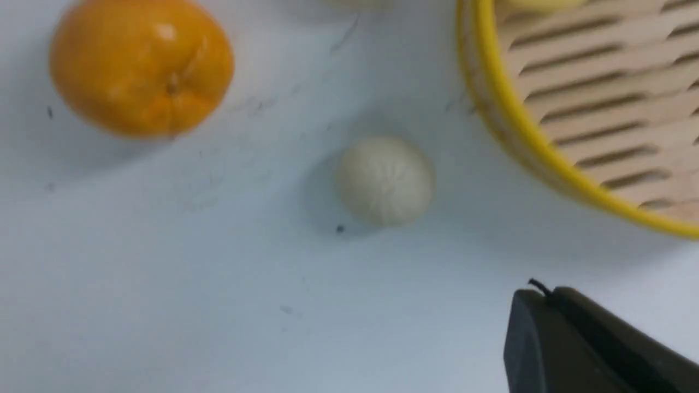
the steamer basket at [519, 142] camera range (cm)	22.7
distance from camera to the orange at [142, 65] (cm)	20.1
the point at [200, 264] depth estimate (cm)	28.4
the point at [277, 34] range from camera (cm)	26.7
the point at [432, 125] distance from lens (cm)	26.6
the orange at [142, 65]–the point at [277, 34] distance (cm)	8.7
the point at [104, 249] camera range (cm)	28.6
